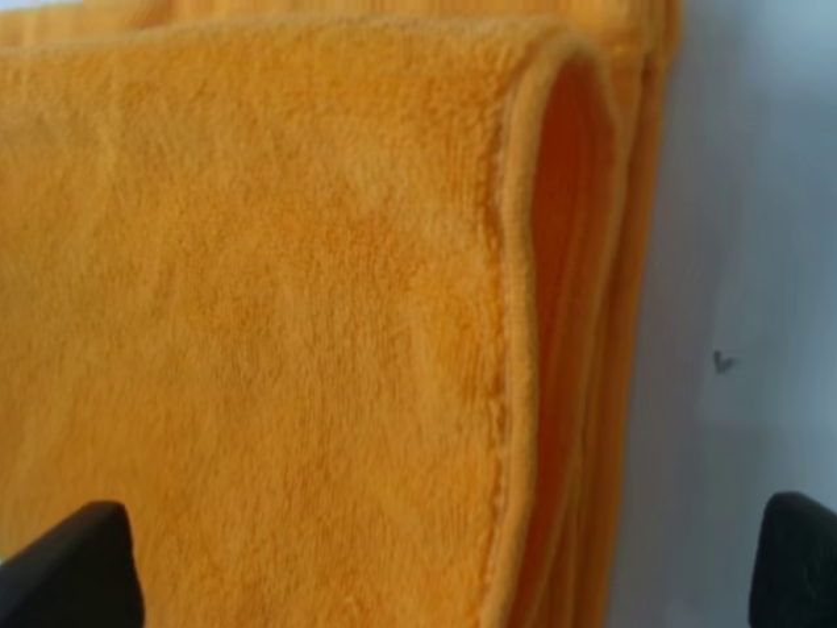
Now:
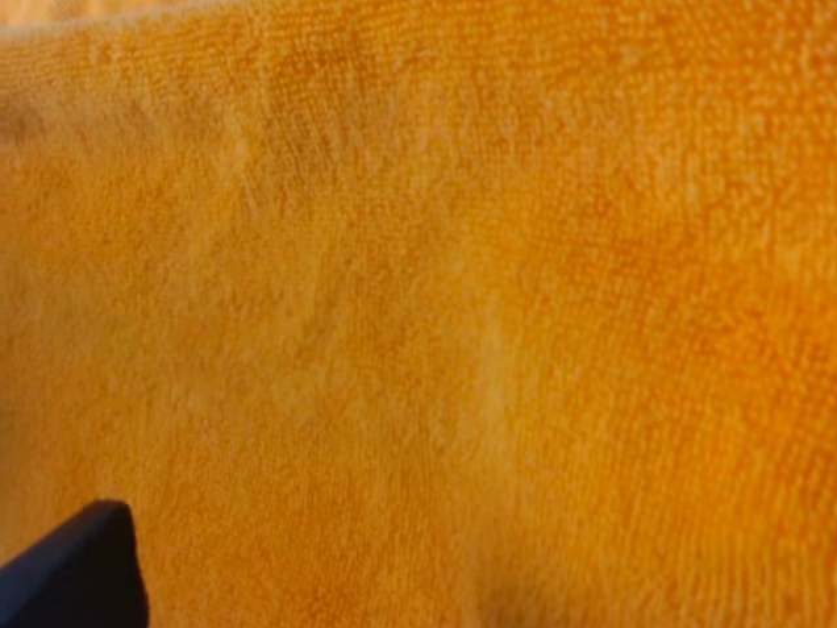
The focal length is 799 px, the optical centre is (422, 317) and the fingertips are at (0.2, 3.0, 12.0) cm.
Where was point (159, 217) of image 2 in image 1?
[61, 207]
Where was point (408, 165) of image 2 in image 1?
[214, 168]
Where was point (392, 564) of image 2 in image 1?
[218, 469]
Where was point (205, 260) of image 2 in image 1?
[90, 240]
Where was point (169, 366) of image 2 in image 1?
[71, 327]
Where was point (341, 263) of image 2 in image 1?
[176, 242]
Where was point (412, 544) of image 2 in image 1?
[231, 453]
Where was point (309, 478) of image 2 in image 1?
[166, 410]
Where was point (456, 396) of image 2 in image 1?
[256, 340]
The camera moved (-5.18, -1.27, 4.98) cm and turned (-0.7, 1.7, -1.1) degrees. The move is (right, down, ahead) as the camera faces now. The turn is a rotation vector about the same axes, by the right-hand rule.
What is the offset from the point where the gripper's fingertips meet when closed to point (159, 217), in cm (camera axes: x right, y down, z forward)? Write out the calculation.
Same point in image 1: (61, 207)
Lens distortion: small
Corrected for the turn = (61, 207) rotated by (0.7, -1.7, 1.1) degrees = (34, 188)
Disparity in x = 34 - 159 = -125 px
Pixels from centre = 34 - 422 = -388 px
Depth = (focal length * move right - pixels from centre * move ahead) / disparity = (799 * (-5.18) - (-388) * 4.98) / (-125) = (-4138.82 - (-1932.24)) / (-125) = -2206.58 / (-125) = 17.7 cm
Right of the camera = (x - centre x) * depth / focal length = (159 - 422) * 17.7 / 799 = -5.8 cm
Down from the camera = (y - centre y) * depth / focal length = (217 - 317) * 17.7 / 799 = -2.2 cm
From the fingertips = (right, down, depth) - fingertips = (-5.8, -2.2, 17.7) - (0.2, 3.0, 12.0) = (-6.0, -5.2, 5.7) cm
Between the fingers? no
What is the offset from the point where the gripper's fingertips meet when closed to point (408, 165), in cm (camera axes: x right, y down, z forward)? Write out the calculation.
Same point in image 1: (214, 168)
Lens distortion: small
Corrected for the turn = (214, 168) rotated by (0.7, -1.7, 1.1) degrees = (191, 152)
Disparity in x = 191 - 408 = -217 px
Pixels from centre = 191 - 422 = -231 px
Depth = (focal length * move right - pixels from centre * move ahead) / disparity = (799 * (-5.18) - (-231) * 4.98) / (-217) = (-4138.82 - (-1150.38)) / (-217) = -2988.44 / (-217) = 13.8 cm
Right of the camera = (x - centre x) * depth / focal length = (408 - 422) * 13.8 / 799 = -0.2 cm
Down from the camera = (y - centre y) * depth / focal length = (165 - 317) * 13.8 / 799 = -2.6 cm
From the fingertips = (right, down, depth) - fingertips = (-0.2, -2.6, 13.8) - (0.2, 3.0, 12.0) = (-0.4, -5.6, 1.8) cm
Between the fingers? no
